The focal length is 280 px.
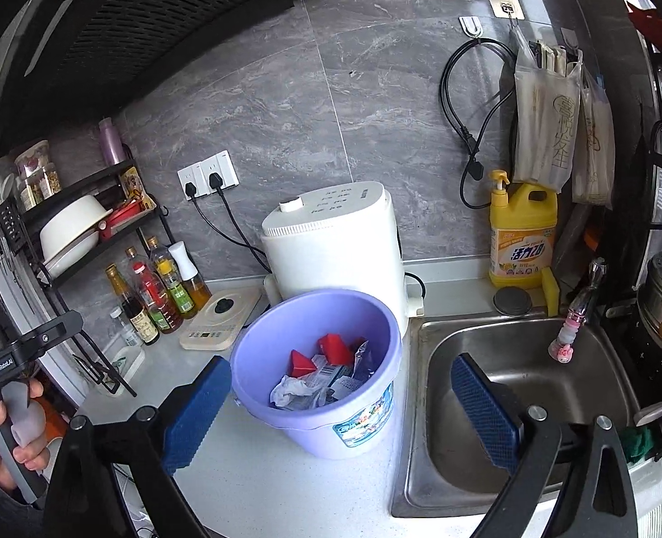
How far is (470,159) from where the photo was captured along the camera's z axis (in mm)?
423

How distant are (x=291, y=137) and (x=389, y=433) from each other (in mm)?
551

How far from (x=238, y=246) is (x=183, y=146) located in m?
0.30

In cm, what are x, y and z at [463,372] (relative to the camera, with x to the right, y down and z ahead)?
(5.1, 4.0, 9.4)

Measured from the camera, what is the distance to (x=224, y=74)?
46.2 centimetres

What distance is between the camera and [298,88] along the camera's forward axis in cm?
45.8

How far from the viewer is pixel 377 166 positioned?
51.1 centimetres

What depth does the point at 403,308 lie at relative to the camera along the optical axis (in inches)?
17.85

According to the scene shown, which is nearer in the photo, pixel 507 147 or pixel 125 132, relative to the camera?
pixel 507 147

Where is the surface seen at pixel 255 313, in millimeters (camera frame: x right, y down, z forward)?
(-186, 108, 656)

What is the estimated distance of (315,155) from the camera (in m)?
0.53

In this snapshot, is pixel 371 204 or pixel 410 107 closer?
pixel 371 204

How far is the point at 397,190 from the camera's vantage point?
0.53 m

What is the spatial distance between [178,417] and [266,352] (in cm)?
29.7

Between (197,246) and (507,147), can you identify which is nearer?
(507,147)

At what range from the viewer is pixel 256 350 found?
33.7 centimetres

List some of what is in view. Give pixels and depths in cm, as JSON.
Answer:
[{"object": "brushed stainless steel sink", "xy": [520, 373], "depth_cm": 45.6}, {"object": "round lilac plastic bucket", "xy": [293, 319], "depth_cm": 37.6}]

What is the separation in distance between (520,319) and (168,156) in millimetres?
892
